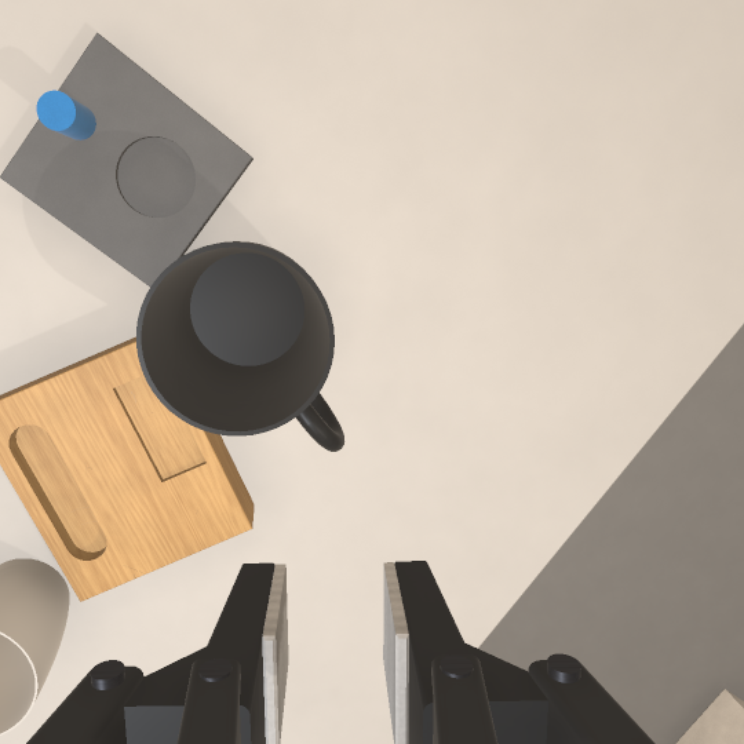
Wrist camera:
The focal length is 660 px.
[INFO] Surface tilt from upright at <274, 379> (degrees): 5°
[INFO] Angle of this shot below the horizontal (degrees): 75°
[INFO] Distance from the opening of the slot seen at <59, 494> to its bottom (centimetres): 1.1 cm
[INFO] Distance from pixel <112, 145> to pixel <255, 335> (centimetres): 13.4 cm
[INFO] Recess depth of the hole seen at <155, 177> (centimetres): 0.5 cm
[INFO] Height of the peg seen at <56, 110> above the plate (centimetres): 3.7 cm
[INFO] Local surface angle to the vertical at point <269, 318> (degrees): 90°
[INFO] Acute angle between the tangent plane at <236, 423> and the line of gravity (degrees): 1°
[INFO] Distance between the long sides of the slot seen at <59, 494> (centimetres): 2.4 cm
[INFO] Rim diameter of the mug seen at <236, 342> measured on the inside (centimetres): 8.3 cm
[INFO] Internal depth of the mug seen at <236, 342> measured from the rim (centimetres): 11.1 cm
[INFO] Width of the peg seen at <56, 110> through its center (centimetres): 1.9 cm
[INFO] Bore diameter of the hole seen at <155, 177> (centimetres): 4.4 cm
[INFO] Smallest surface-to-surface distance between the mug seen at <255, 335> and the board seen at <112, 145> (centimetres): 1.2 cm
